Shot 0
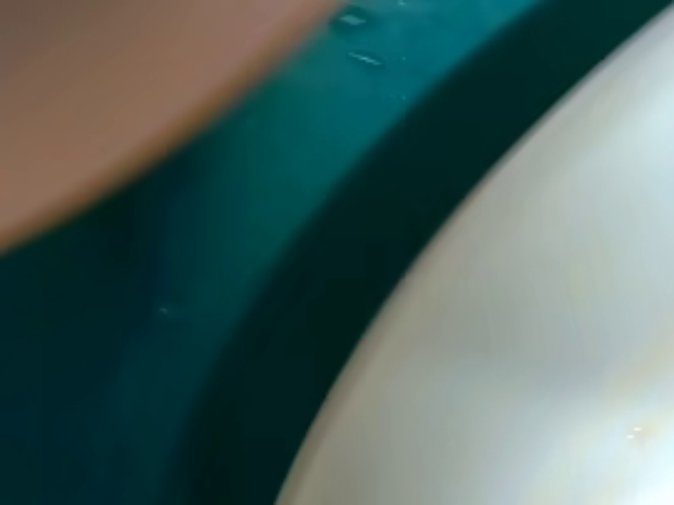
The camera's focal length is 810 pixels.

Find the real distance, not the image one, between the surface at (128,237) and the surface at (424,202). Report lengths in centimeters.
About 3.3 cm
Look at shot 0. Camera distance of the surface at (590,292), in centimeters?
About 9.7 cm
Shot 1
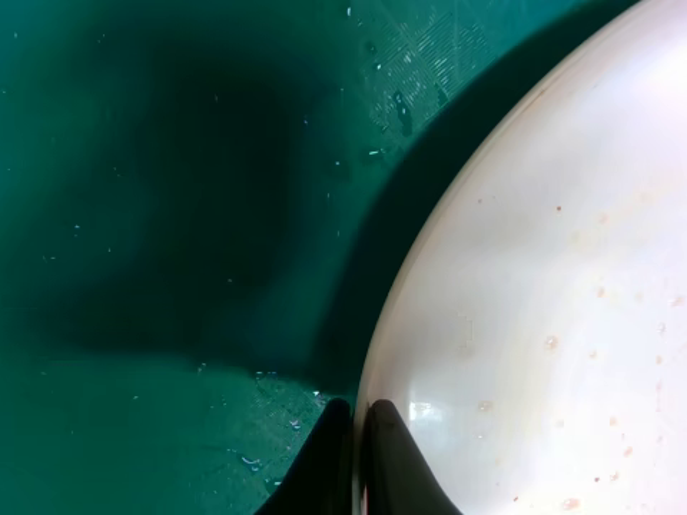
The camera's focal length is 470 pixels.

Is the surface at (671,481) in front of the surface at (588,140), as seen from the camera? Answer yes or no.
No
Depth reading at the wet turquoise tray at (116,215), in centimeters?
About 8.9 cm
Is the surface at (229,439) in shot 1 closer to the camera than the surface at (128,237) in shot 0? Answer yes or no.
No
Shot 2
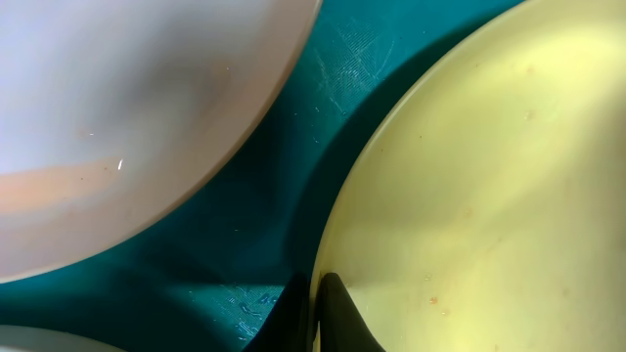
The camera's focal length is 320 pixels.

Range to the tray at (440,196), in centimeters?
About 10.0 cm
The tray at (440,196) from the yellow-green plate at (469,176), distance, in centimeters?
About 1.1 cm
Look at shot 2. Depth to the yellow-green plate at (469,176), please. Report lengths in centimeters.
About 10.0 cm
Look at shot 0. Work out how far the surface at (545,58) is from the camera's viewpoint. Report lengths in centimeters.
About 9.2 cm
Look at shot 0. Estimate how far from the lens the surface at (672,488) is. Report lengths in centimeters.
About 10.6 cm
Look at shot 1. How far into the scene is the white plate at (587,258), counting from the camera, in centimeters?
About 9.9 cm
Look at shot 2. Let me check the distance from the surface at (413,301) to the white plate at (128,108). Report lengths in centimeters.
About 10.4 cm
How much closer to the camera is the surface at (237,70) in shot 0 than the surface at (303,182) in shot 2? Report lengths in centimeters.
2.1 cm
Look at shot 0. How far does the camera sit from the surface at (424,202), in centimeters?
About 9.2 cm
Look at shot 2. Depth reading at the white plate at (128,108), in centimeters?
About 8.4 cm
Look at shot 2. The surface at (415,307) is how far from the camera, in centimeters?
About 10.5 cm
